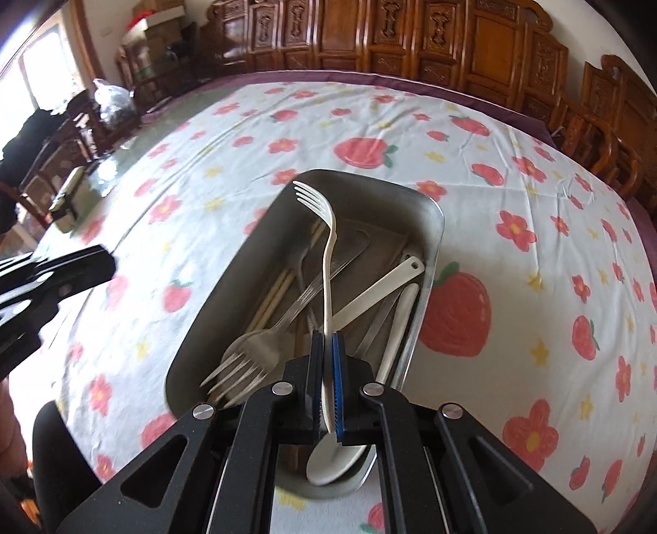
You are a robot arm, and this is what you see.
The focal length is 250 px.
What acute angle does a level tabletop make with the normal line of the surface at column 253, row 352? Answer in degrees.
73 deg
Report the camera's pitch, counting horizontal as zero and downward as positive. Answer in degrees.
57 deg
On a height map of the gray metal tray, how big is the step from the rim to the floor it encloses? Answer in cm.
5 centimetres
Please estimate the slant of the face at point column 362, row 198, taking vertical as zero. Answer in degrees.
1 deg
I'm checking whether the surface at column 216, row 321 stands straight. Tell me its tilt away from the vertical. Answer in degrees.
5 deg
